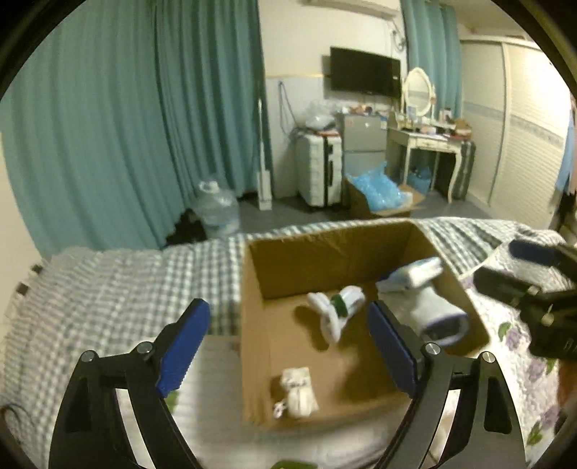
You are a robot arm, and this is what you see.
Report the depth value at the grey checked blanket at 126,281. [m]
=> 0.346
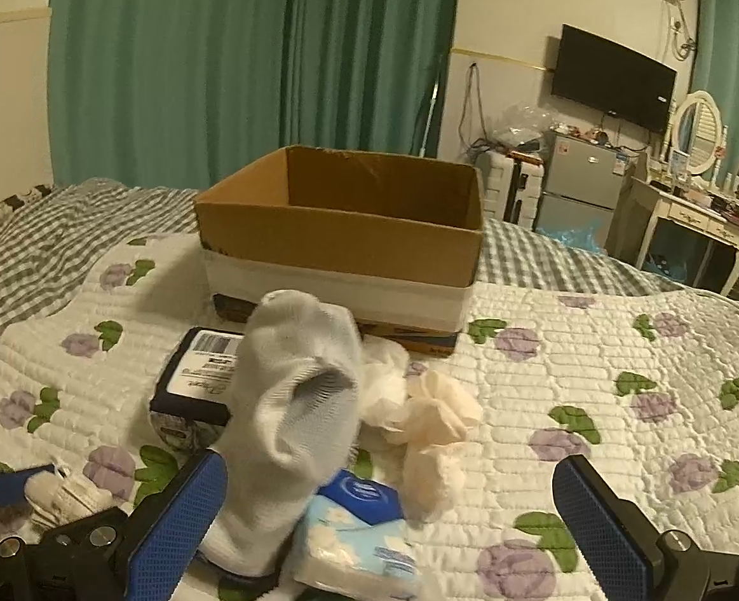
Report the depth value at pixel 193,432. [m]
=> 0.181
